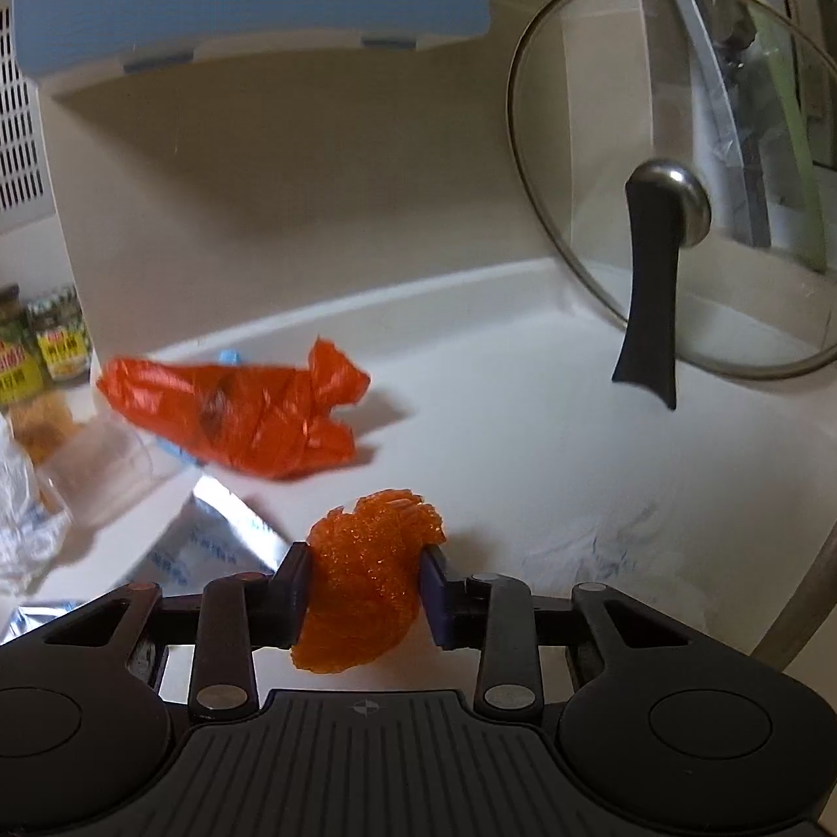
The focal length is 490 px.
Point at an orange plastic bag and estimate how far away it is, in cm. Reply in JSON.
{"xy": [258, 420], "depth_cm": 26.2}
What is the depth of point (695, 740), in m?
0.041
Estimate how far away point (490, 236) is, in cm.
42.0
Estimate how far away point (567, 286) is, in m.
0.472
